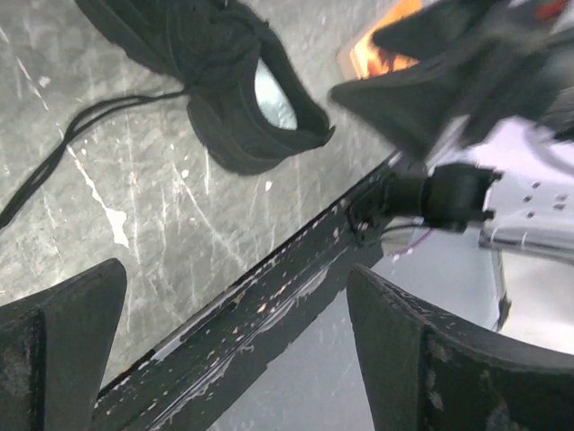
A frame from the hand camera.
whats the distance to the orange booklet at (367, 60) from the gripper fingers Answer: Close to 44cm.
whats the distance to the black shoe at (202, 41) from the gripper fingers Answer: Close to 21cm.
